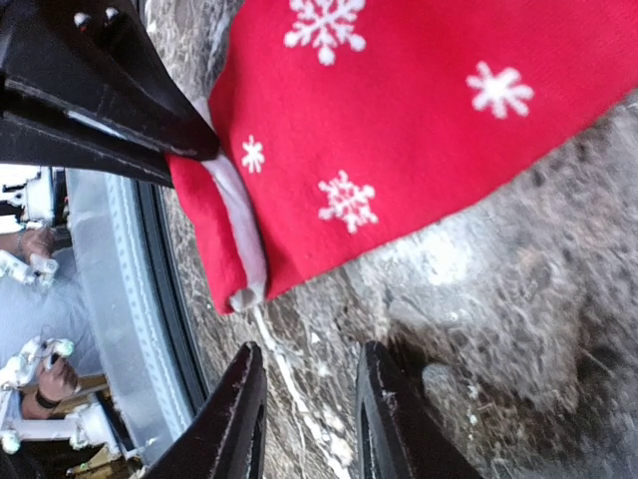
From where the picture was taken, the spot at pixel (447, 201) is about 0.068m away.
In this photo, of the spot at pixel (263, 295) and the spot at pixel (602, 157), the more distant one is the spot at pixel (263, 295).
The camera sees the spot at pixel (66, 295) at a depth of 0.758m.
The range from the camera to the spot at pixel (350, 297) is 0.095m.
From the viewpoint of this photo, the spot at pixel (113, 161) is 0.091m away.
The estimated depth of the spot at pixel (371, 212) from the camera is 0.080m.
The distance separating the spot at pixel (66, 295) and the spot at pixel (602, 157) is roughly 1.020m.
